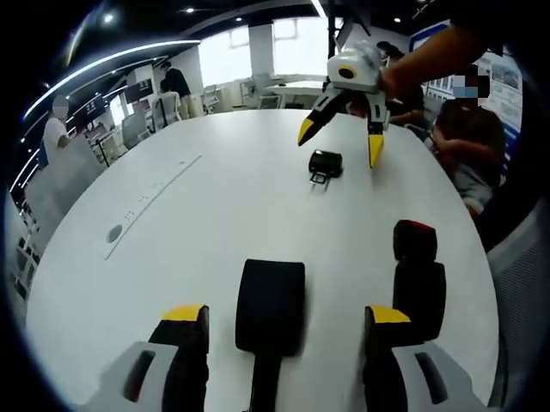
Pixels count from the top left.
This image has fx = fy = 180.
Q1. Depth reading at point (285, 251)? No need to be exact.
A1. 0.18 m

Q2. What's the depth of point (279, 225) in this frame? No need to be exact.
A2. 0.21 m

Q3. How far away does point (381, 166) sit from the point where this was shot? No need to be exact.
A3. 0.30 m

